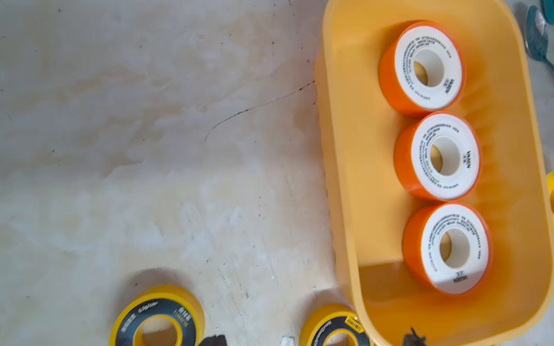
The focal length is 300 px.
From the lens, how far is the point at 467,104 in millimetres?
256

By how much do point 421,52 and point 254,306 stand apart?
0.236 meters

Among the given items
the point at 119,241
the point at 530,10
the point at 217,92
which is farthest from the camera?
the point at 530,10

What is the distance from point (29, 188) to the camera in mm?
209

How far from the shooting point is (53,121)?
0.711 ft

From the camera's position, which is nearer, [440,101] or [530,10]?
[440,101]

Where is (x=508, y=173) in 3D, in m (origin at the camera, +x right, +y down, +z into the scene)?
(0.187, 0.000, 0.223)

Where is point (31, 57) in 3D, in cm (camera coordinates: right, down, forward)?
(-16.1, -7.1, 22.0)

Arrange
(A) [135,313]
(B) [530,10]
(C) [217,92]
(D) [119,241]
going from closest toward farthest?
(A) [135,313] < (D) [119,241] < (C) [217,92] < (B) [530,10]

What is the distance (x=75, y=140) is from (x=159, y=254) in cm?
9.1

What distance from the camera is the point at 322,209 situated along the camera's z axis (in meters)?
0.237

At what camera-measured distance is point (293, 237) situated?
0.758ft

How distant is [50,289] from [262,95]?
0.188m

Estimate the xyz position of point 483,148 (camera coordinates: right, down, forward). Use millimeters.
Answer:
(178, -19, 242)

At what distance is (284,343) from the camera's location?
220 mm

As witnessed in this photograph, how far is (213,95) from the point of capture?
23.6 cm

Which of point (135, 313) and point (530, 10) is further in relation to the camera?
point (530, 10)

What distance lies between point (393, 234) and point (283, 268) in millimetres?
97

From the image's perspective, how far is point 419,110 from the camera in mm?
243

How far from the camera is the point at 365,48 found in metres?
0.261

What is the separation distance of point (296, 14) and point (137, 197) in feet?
0.604

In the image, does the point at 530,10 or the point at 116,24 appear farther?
the point at 530,10

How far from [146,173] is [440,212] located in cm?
22.5
